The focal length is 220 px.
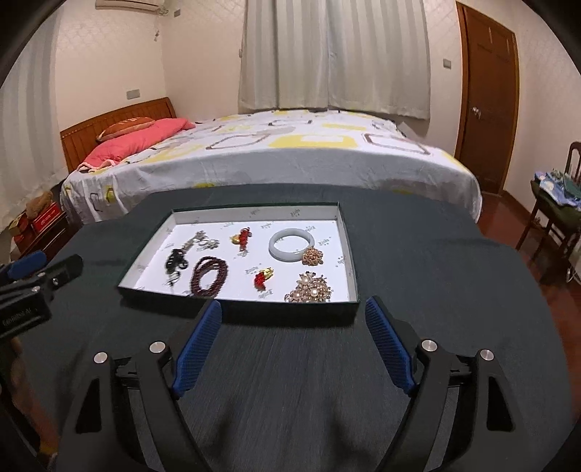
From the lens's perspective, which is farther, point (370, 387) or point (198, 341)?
point (370, 387)

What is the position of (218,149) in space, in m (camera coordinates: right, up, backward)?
(-0.249, 0.310, -0.657)

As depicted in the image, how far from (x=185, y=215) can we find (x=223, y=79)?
1923 millimetres

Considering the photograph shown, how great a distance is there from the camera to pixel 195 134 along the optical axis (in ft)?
3.594

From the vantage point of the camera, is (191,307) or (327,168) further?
(327,168)

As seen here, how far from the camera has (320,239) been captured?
349 millimetres

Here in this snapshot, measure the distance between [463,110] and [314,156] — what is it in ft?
6.392

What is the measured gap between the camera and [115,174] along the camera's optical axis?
0.694 metres

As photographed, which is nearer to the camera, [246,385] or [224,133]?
[246,385]

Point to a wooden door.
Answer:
(487, 102)

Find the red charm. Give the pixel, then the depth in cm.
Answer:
[262, 279], 27.5 cm

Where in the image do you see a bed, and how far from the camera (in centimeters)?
[291,153], 55.3 centimeters

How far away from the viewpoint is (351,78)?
1.372 m

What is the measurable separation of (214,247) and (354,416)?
0.308m

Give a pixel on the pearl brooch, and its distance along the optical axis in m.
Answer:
(309, 289), 0.260 m

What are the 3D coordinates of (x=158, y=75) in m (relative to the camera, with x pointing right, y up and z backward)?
(-1.381, 1.712, -1.457)

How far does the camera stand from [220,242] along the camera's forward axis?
0.357m

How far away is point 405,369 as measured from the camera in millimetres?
64

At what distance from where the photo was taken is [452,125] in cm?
144.2

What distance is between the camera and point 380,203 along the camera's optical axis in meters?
0.452

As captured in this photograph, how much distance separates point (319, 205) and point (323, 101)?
5.289ft
